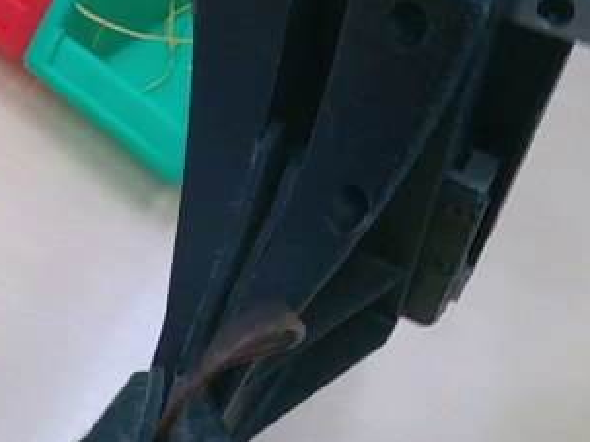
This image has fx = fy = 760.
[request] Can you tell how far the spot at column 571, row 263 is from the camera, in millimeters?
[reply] The z-distance from the camera to the spot at column 571, row 263 is 493 millimeters.
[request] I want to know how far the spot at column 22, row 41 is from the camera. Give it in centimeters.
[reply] The depth of the spot at column 22, row 41 is 42.9 centimeters.
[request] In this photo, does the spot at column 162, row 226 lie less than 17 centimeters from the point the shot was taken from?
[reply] No.
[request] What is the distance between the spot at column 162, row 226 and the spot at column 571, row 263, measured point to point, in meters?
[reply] Measured in 3D, the distance from the spot at column 162, row 226 to the spot at column 571, row 263 is 0.254 meters.
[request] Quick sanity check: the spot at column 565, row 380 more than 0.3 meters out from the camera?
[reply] Yes.
